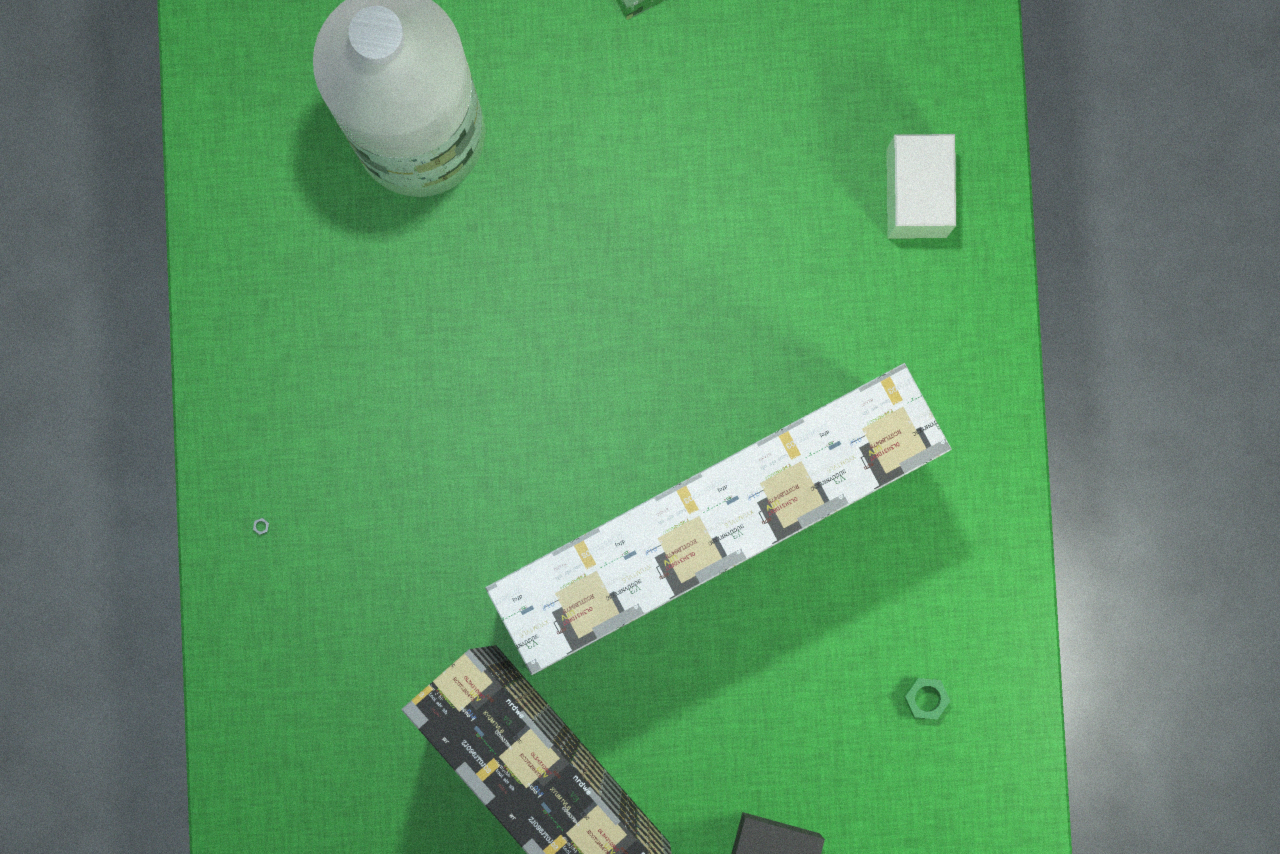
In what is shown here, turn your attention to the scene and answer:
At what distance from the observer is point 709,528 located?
5.339 feet

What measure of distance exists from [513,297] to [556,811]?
43.5 centimetres

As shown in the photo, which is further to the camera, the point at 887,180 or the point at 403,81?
the point at 887,180

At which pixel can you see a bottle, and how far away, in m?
[401,93], 1.581 m

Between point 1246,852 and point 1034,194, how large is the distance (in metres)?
0.669

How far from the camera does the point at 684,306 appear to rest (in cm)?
183.7

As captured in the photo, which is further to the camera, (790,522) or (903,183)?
(903,183)

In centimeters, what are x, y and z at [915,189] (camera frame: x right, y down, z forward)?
(17.8, -15.3, 178.2)

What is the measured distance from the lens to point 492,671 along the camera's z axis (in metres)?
1.558

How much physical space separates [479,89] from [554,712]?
41.7cm

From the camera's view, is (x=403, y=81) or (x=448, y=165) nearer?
(x=403, y=81)

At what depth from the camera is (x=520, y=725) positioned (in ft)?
5.006

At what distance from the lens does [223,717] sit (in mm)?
1818

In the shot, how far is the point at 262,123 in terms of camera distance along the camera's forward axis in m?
1.846

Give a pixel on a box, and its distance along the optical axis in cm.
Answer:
(718,519), 162.8 cm

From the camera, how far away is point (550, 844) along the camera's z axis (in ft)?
4.991

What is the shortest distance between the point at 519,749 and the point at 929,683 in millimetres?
380

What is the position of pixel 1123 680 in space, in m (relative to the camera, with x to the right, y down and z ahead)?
(0.467, 0.245, 2.672)

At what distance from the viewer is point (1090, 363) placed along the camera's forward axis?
8.838 ft
